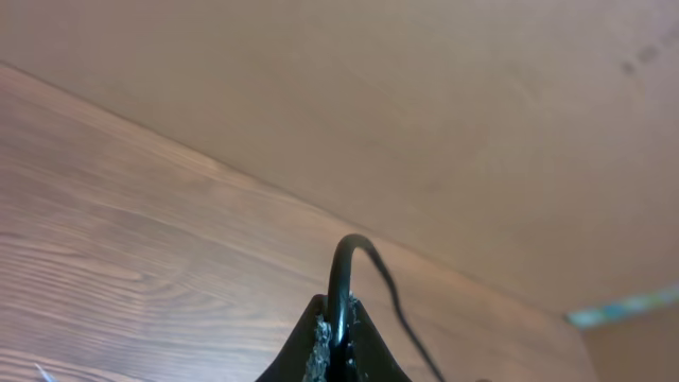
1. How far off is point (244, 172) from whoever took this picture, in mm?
~680 millimetres
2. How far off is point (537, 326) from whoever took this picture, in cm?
~92.1 centimetres
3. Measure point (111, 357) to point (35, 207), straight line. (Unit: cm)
~22.7 centimetres
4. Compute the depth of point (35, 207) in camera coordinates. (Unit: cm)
~45.7 centimetres
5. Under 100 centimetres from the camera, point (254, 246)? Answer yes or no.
yes
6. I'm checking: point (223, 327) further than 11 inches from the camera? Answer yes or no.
yes
